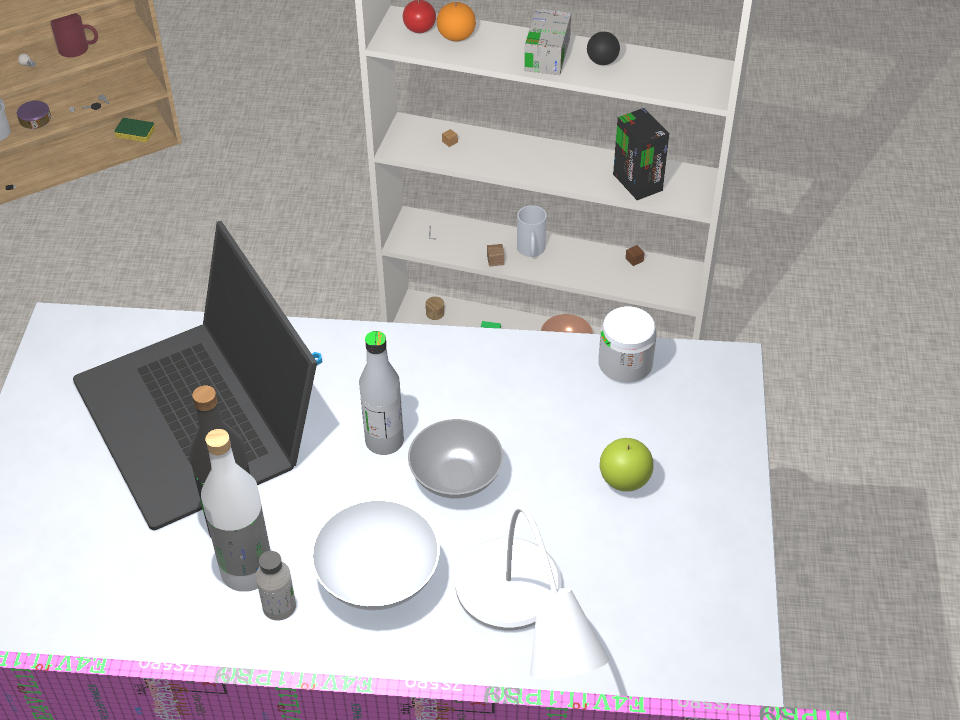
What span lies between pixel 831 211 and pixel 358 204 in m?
1.280

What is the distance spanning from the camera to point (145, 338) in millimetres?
2385

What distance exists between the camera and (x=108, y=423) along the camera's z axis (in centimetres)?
224.9

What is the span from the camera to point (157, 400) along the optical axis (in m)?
2.278

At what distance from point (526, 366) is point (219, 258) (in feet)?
1.697

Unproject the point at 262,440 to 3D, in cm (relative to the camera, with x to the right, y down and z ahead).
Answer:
(-33.4, 12.4, 222.4)

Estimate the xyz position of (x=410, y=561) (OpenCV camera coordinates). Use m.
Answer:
(-0.100, 0.289, 2.080)

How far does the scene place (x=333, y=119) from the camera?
4.185m

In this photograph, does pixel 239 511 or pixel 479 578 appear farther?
pixel 479 578

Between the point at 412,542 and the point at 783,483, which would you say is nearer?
the point at 412,542

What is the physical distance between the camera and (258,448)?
2.213 metres

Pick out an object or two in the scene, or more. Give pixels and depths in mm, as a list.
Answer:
- bottle (233, 515): 1921 mm
- laptop (220, 357): 2339 mm

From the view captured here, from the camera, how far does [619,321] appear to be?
2273 millimetres

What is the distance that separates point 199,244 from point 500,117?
959 millimetres

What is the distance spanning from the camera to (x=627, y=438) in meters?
2.152

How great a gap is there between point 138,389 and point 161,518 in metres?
0.261

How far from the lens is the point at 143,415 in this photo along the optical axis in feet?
7.412

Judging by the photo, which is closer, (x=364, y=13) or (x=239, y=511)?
(x=239, y=511)
